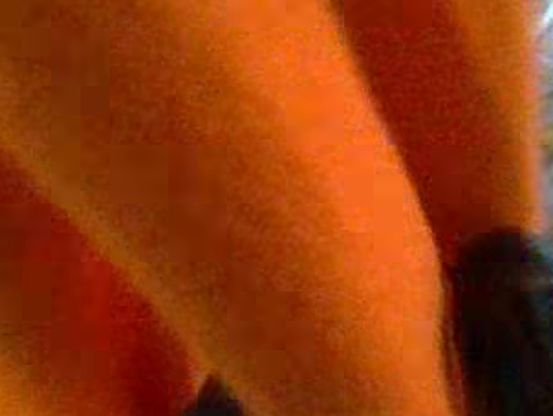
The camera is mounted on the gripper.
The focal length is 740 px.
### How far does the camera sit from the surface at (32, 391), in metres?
0.084

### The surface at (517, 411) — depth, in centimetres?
6.0

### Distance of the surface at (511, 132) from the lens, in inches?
3.0

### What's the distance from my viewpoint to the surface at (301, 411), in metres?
0.056

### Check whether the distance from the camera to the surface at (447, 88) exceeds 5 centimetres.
Yes

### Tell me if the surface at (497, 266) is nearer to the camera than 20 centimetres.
Yes

